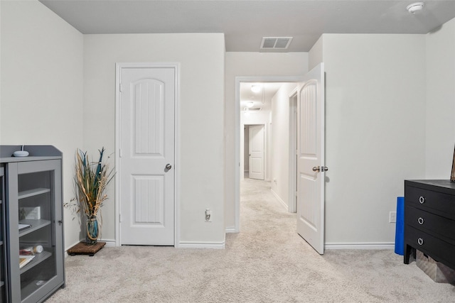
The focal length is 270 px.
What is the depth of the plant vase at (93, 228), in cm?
295.1
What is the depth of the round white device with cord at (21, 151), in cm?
207.0
